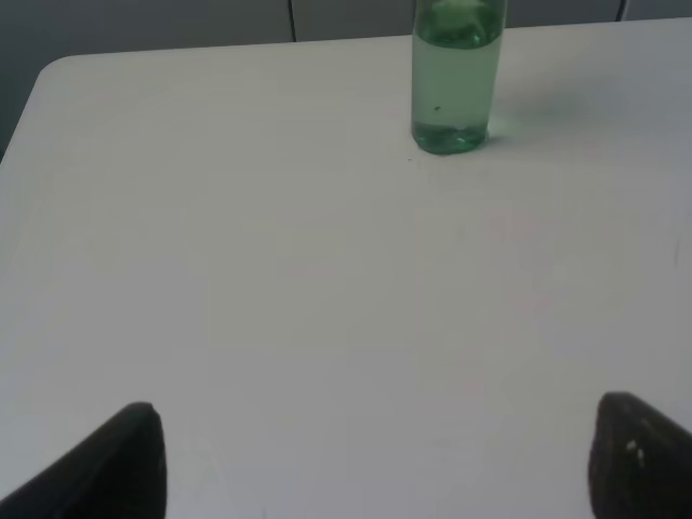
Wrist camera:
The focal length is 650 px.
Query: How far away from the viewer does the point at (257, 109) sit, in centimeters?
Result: ~58.5 centimeters
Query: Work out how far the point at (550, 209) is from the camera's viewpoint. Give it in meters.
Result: ~0.503 meters
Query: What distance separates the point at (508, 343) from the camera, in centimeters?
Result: ~42.7 centimeters
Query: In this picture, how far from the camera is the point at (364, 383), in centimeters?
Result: ~41.1 centimeters
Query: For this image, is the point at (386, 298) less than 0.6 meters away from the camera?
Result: yes
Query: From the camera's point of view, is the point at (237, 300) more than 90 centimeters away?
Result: no
